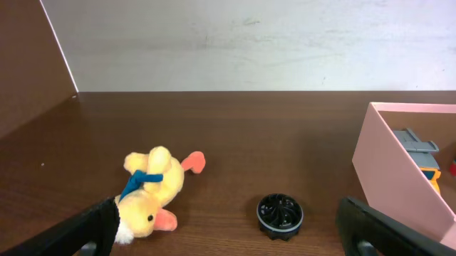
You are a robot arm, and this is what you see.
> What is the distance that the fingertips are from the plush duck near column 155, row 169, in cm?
19.6 cm in a straight line.
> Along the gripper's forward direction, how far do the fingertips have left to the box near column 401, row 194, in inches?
Around 3.9 in to go.
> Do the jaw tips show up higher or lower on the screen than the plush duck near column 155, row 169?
The jaw tips are lower in the image.
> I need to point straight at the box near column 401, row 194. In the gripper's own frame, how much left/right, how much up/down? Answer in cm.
The gripper should go 16.4 cm to the right and 8.0 cm down.
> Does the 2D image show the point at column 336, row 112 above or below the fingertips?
In the 2D image, the point at column 336, row 112 is above the fingertips.
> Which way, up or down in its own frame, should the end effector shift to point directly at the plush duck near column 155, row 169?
It's down.
